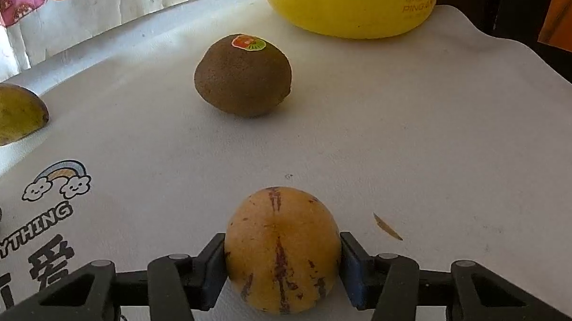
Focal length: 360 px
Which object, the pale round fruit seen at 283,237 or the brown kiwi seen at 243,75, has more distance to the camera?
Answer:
the brown kiwi
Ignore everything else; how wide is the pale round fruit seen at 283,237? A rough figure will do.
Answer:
4 centimeters
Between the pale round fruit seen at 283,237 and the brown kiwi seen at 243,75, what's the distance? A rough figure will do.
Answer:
13 centimeters
